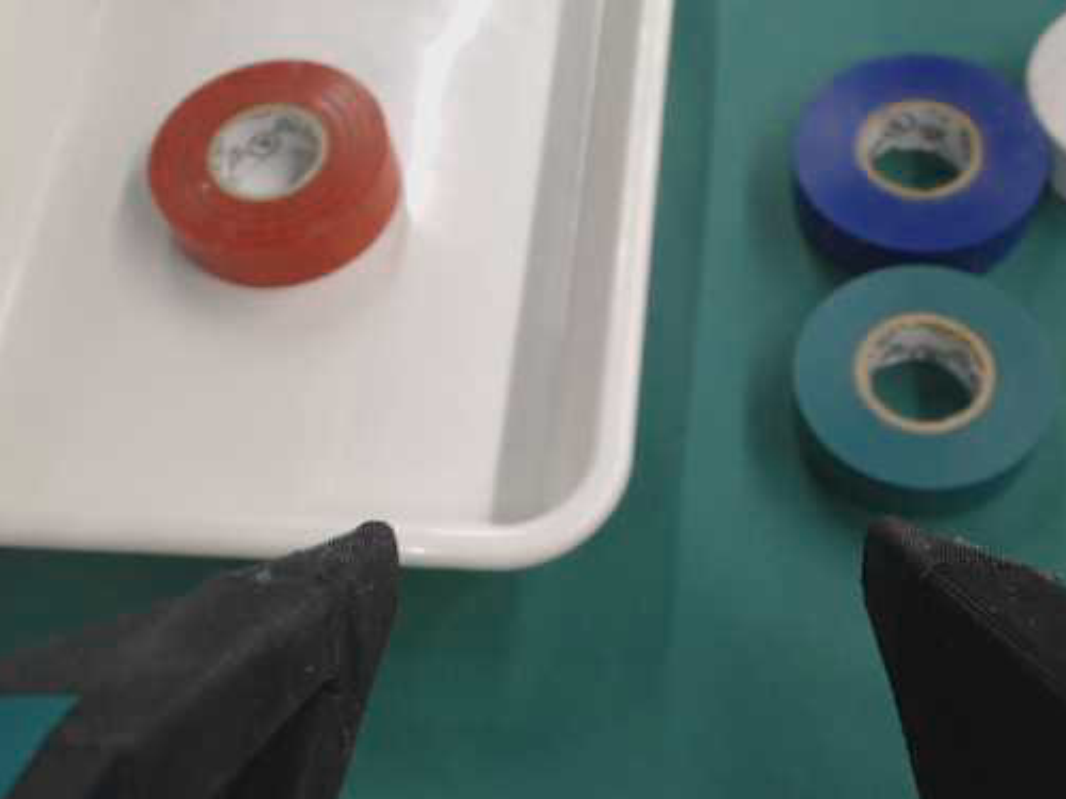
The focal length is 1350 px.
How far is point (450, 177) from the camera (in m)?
0.434
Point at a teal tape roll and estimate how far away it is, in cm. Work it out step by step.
Position in the image: (939, 318)
Endpoints: (798, 400), (1051, 361)
Size in the image = sqrt((1051 - 798)^2 + (400 - 361)^2) = 256 px
Actual size ≈ 7.0 cm
Depth = focal length * actual size / size in the image = 1350 * 7.0 / 256 = 36.9 cm
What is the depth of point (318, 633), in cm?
13.2
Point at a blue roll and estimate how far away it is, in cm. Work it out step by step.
Position in the image: (943, 107)
Endpoints: (794, 164), (1050, 164)
Size in the image = 1050 - 794 = 256 px
Actual size ≈ 7.5 cm
Depth = focal length * actual size / size in the image = 1350 * 7.5 / 256 = 39.6 cm
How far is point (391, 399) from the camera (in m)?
0.398
